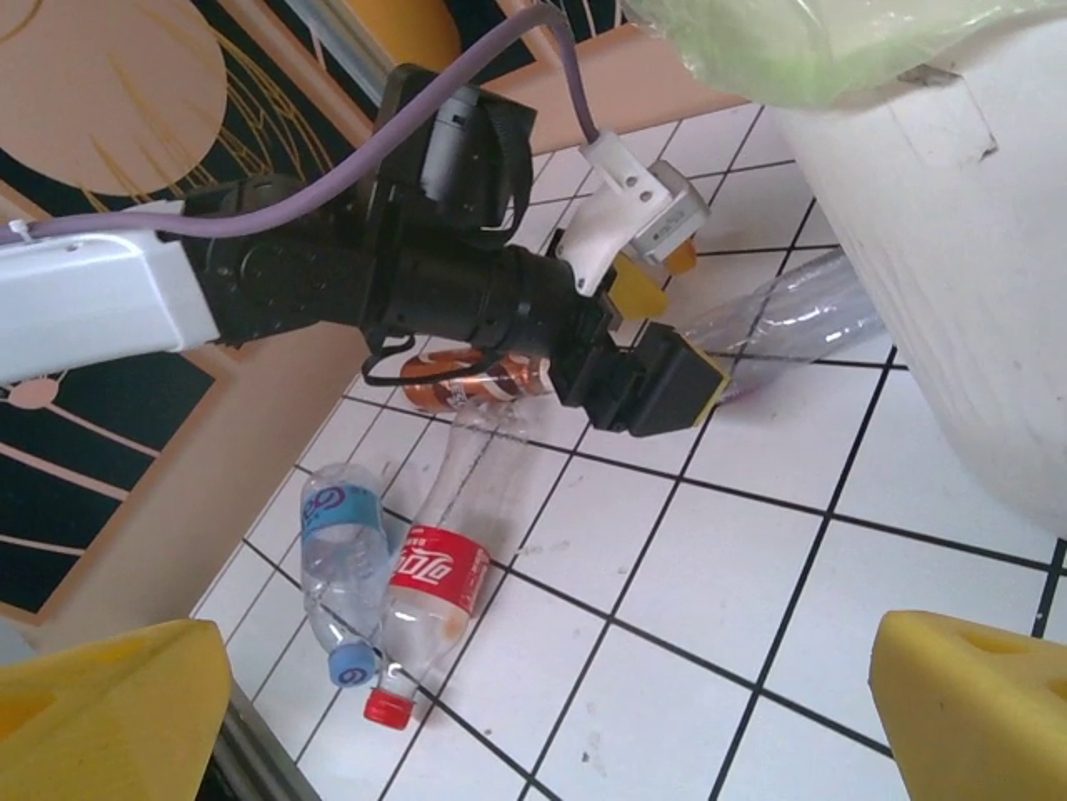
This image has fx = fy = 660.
Between saying the translucent yellowish plastic bag @ (769,50) is on the photo's right and saying it is on the photo's left, which is accurate, the first or the second?

The first

Pushing the translucent yellowish plastic bag @ (769,50) rightward: does that bring it nearer the image centre?

No

